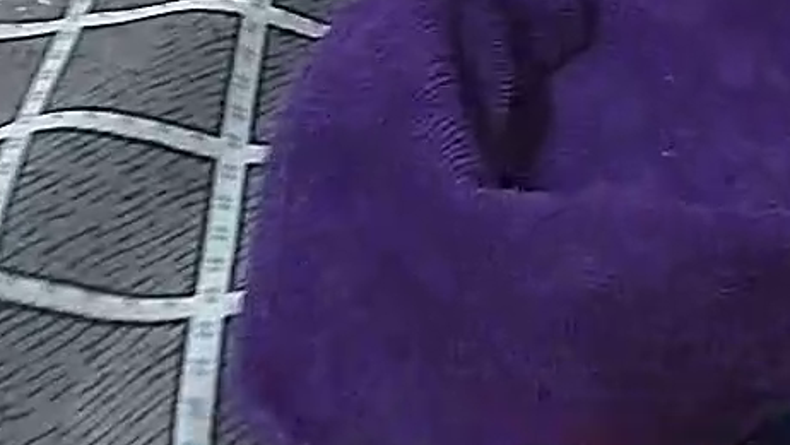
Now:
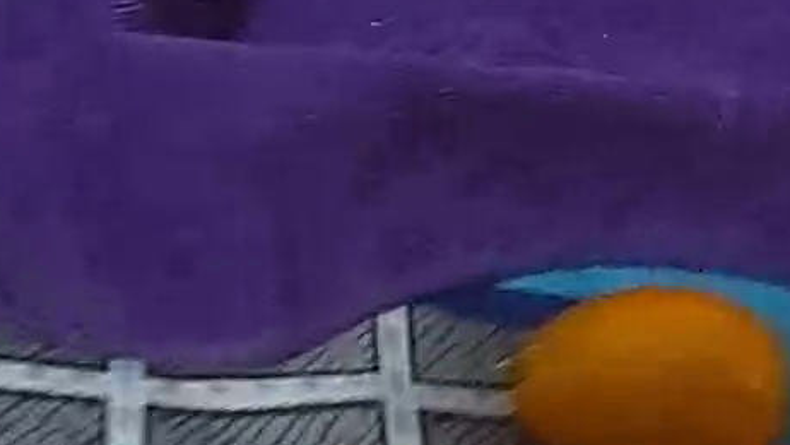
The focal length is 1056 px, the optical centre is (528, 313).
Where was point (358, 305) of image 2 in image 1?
out of view
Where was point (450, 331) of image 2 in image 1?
out of view
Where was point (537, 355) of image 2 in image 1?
out of view
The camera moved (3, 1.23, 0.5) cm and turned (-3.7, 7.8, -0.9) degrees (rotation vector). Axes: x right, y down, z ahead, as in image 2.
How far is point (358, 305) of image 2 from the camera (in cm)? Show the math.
Match in image 1: out of view, so can't triangulate
Estimated depth ≈ 16.5 cm
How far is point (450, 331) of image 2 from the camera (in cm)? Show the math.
Match in image 1: out of view, so can't triangulate
Estimated depth ≈ 17.2 cm
